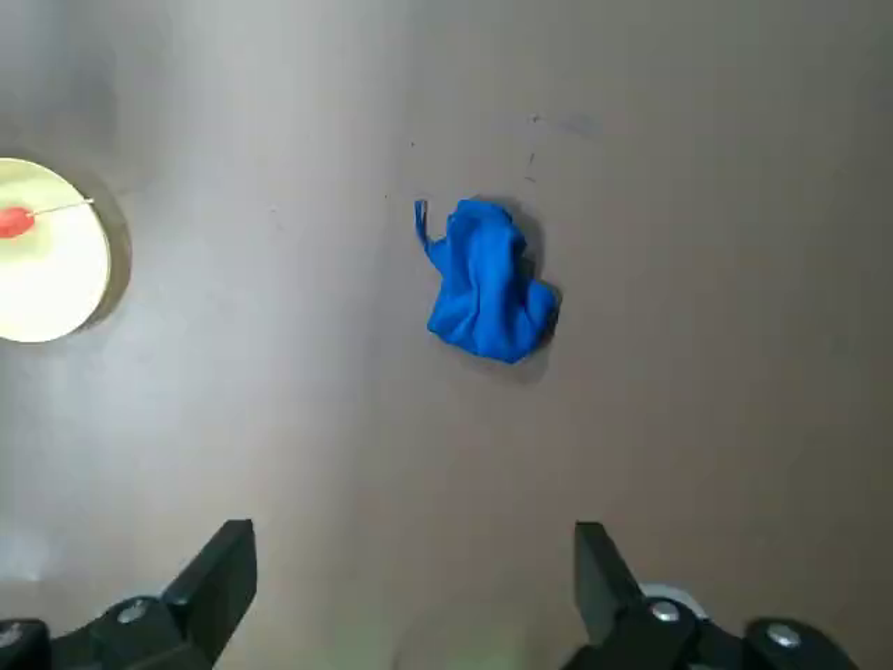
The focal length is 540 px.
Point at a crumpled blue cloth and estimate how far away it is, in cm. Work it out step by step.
Pixel: (489, 286)
Endpoints: (479, 199), (499, 360)
Size in the image = √((499 - 479)² + (360 - 199)²) = 162 px
Real size ≈ 15.5 cm
Depth = focal length · real size / size in the image = 540 · 15.5 / 162 = 51.7 cm
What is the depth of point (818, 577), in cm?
59.8
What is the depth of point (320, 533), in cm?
60.5
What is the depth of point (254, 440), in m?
0.587
